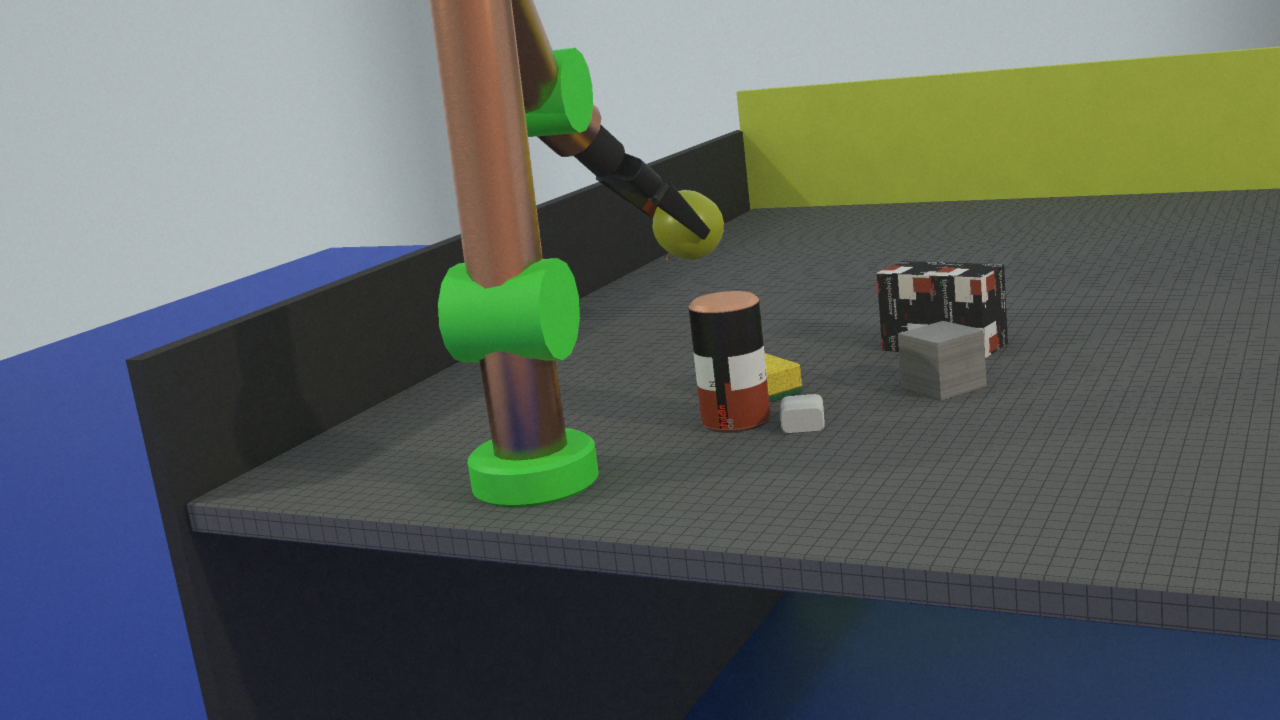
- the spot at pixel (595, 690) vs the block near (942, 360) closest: the block near (942, 360)
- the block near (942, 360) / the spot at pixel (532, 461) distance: 0.41 metres
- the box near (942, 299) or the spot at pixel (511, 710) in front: the box near (942, 299)
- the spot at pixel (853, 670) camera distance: 2.33 metres
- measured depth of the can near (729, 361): 1.24 metres
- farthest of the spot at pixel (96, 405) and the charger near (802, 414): the spot at pixel (96, 405)
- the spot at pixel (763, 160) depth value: 2.42 metres
